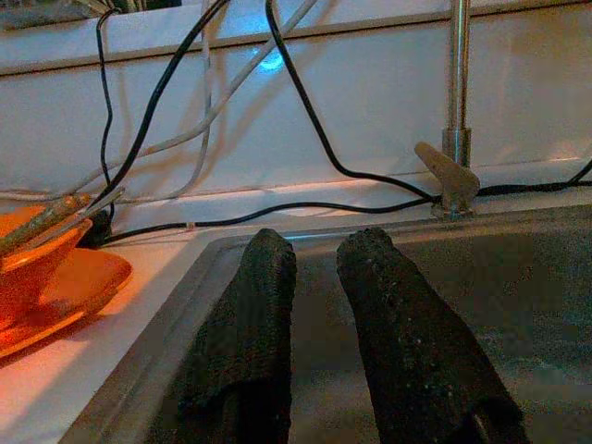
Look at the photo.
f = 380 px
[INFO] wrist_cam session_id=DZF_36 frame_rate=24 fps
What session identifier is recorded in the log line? The recorded session identifier is DZF_36.
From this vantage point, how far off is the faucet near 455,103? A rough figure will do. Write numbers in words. thirty-five centimetres
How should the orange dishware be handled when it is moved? Grip it firmly by the rim and keep it level so that nothing resting in it falls out.
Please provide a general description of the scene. The view shows a metal sink set into a pale countertop, with a tap at its rear edge and orange dishware to the left. Several black and light-coloured cables run along and in front of the pale wall behind it. Two dark, textured gripper fingers extend over the sink from the bottom of the view.
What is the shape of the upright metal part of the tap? A slender, straight cylinder.
